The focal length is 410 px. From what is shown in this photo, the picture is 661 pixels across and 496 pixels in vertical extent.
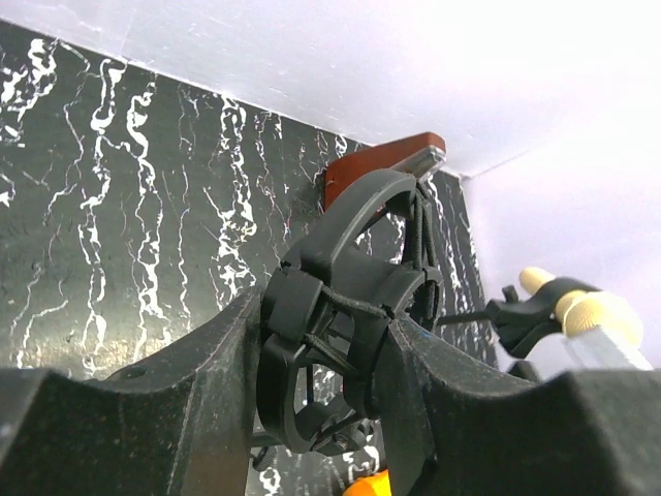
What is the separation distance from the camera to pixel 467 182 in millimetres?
989

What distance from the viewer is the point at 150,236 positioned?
0.48 metres

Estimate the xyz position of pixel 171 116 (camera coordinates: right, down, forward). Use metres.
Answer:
(-0.202, -0.181, 0.539)

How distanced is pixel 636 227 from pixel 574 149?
0.20 m

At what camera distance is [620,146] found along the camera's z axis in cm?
75.0

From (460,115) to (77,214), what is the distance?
0.63m

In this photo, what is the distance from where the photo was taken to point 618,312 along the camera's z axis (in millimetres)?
305

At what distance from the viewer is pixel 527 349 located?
37.2 cm

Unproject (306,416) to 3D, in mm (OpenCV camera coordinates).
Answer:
(-6, 60, 147)

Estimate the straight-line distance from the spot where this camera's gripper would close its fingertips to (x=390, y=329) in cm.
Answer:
4.2

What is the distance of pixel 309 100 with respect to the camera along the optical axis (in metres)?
0.64

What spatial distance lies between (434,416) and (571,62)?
76.9 centimetres

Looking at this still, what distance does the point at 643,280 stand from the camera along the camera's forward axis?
0.70 metres

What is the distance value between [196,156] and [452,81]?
0.41 meters

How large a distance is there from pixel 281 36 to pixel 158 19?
148 mm

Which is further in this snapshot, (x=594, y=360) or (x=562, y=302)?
(x=562, y=302)

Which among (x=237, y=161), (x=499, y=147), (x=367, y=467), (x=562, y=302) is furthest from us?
(x=499, y=147)

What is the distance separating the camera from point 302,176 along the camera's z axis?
65.6 centimetres

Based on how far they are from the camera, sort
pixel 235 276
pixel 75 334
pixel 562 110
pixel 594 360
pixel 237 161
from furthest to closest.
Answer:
pixel 562 110 > pixel 237 161 > pixel 235 276 > pixel 75 334 > pixel 594 360

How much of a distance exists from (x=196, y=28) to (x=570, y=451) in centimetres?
56.9

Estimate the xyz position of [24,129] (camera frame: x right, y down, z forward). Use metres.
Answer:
(-0.318, -0.130, 0.425)

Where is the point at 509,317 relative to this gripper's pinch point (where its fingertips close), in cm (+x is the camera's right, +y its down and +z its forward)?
(17.6, 4.4, 22.5)

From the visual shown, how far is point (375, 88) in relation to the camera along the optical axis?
63.7 centimetres

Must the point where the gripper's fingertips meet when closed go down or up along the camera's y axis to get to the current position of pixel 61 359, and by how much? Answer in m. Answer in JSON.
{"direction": "down", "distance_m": 0.087}

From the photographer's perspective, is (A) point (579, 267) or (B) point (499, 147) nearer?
(A) point (579, 267)

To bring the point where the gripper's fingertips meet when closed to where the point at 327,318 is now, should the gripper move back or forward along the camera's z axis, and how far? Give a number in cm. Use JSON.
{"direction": "back", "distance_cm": 2.1}

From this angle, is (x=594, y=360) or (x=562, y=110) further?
(x=562, y=110)
